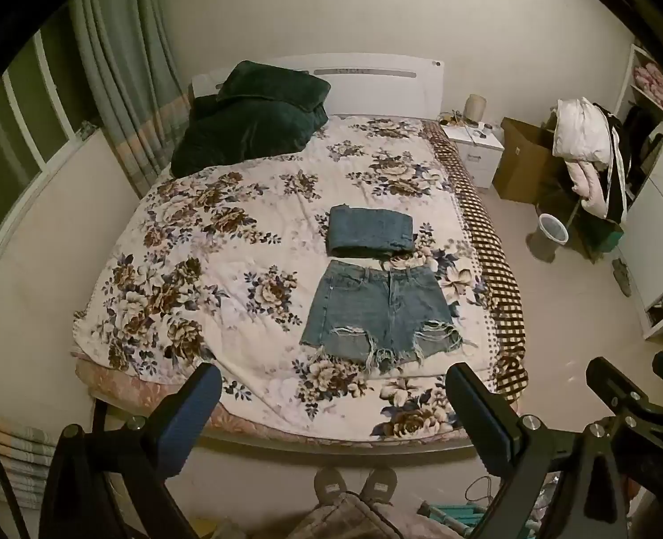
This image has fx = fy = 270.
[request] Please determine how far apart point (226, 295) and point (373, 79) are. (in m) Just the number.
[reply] 1.655
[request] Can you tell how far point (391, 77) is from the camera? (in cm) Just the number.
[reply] 149.3
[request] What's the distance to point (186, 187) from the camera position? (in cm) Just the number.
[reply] 123.2
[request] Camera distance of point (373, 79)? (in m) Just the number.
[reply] 1.511
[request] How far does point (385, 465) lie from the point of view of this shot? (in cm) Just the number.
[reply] 90.1
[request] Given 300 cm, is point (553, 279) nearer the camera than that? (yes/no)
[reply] yes
